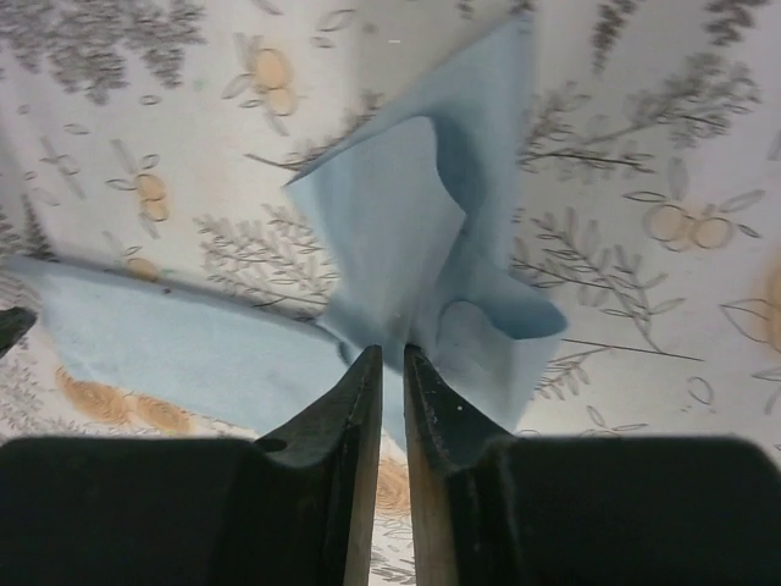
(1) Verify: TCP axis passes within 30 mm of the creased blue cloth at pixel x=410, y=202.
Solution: No
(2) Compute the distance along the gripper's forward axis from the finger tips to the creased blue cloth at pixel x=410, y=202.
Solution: 20 mm
